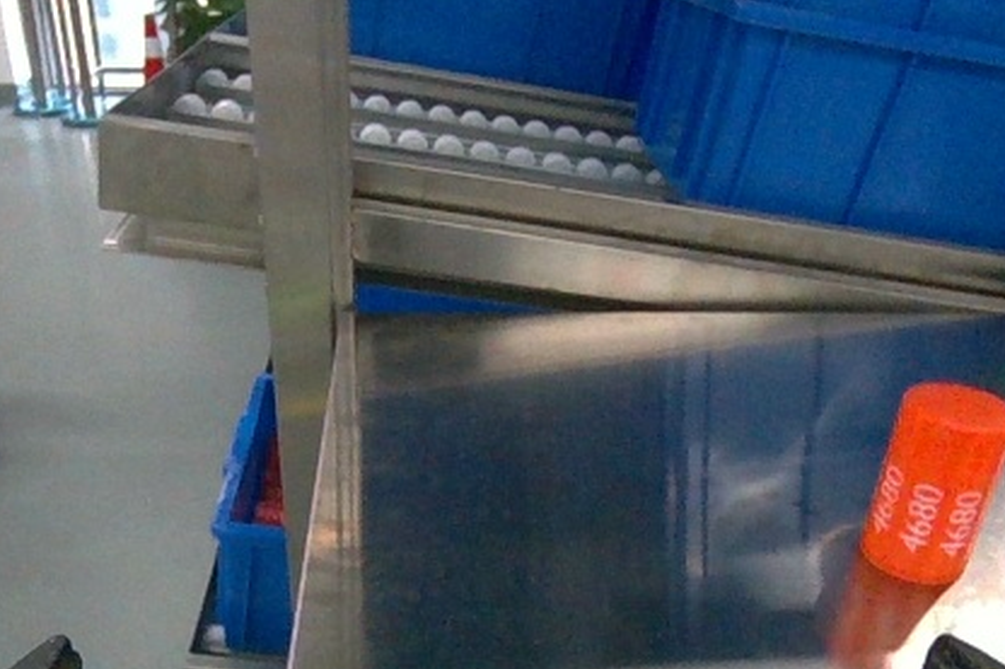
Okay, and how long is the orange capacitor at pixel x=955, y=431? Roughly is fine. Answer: 9 centimetres
